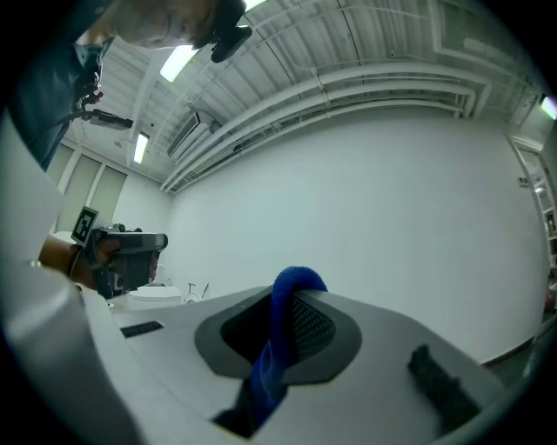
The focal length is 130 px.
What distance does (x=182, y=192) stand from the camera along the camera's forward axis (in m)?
2.737

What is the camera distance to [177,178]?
7.456ft

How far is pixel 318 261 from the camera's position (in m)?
0.864

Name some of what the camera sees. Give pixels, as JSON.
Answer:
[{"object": "cloth", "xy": [281, 345]}]

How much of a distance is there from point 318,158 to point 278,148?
1.877 feet

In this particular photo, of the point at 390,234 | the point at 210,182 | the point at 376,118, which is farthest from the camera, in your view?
the point at 210,182

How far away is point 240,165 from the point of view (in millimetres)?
1684

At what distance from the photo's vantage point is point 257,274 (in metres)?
1.088

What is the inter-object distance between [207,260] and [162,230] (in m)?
2.500

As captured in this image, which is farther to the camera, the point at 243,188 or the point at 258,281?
the point at 243,188

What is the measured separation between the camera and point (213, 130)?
1.411m

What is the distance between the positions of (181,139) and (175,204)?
6.484 ft

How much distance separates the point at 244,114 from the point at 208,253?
5.432ft

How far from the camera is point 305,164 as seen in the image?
115.2cm

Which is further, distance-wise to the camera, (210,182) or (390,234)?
(210,182)

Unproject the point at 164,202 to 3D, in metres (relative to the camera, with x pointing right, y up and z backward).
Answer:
(-3.124, 0.517, -2.833)

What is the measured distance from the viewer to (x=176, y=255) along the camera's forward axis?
6.696ft

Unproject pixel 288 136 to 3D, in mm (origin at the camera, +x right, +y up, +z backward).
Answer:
(98, 1023, -1391)
